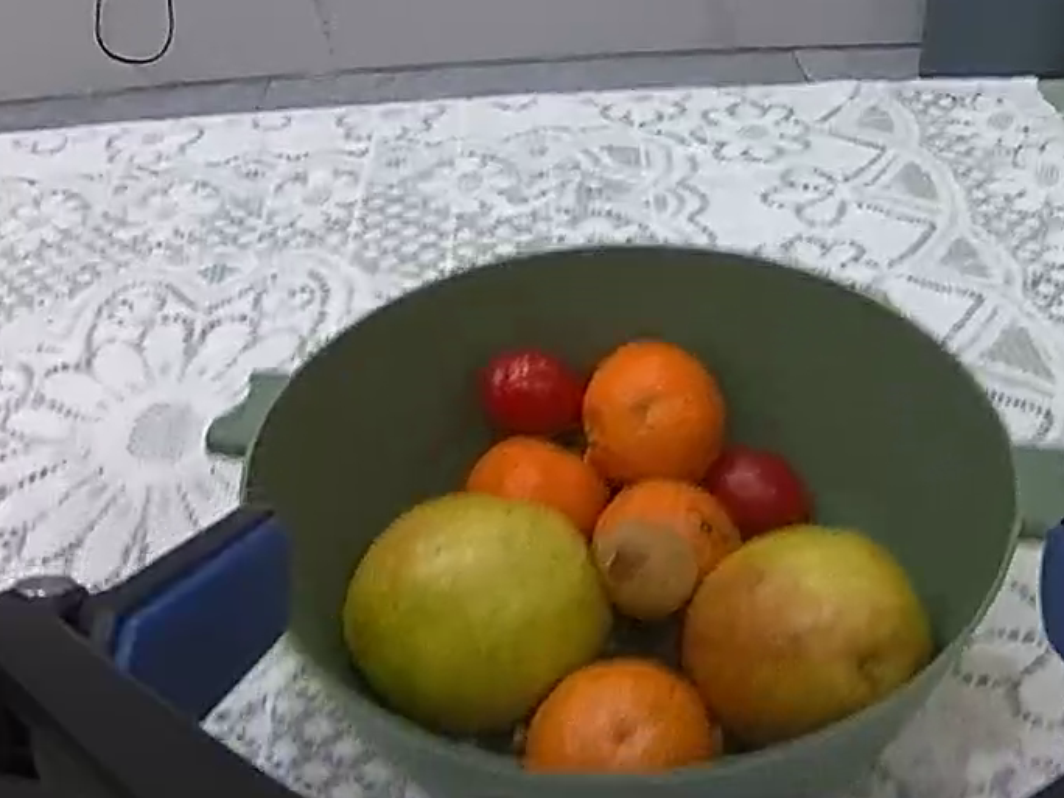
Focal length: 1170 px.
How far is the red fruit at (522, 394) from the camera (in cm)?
35.2
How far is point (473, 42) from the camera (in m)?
1.680
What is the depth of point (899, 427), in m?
0.332
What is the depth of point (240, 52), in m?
1.631
